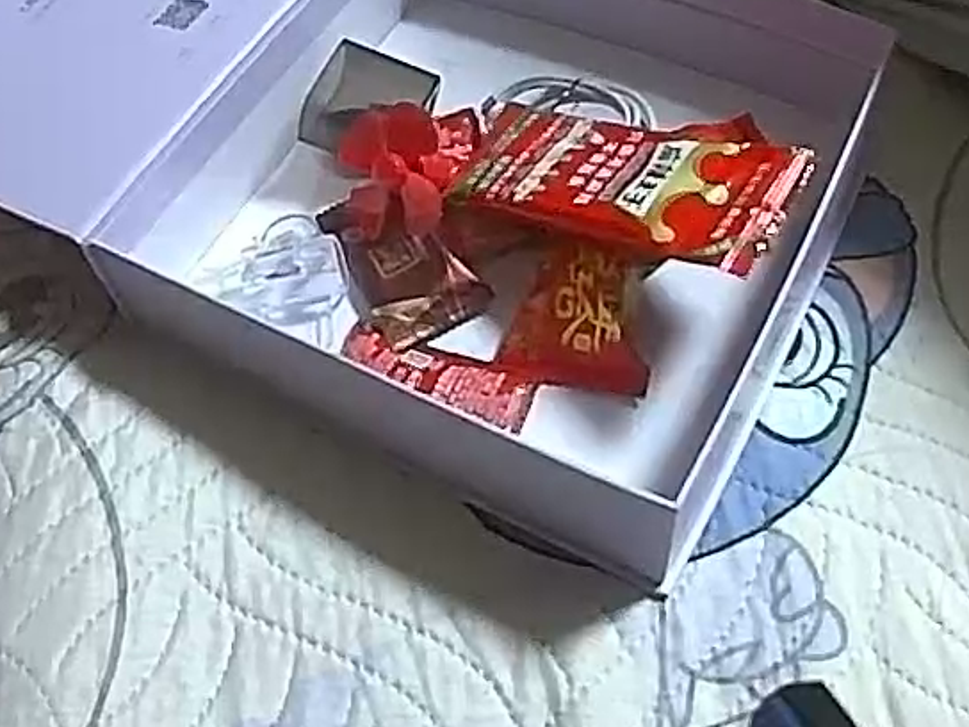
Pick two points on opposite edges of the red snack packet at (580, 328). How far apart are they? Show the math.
True span: about 4.9 cm
Opposite edges: (568, 385), (599, 246)
Apparent span = sqrt((599 - 568)^2 + (385 - 246)^2) = 142 px
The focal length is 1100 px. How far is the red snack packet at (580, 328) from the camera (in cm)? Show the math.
Distance = focal length * true span / apparent span = 1100 * 4.9 / 142 = 38.0 cm
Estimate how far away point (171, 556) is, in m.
0.352
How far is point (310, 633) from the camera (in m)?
0.335
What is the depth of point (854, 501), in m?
0.332
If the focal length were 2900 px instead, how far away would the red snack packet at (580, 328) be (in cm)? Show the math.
Distance = focal length * true span / apparent span = 2900 * 4.9 / 142 = 100.1 cm
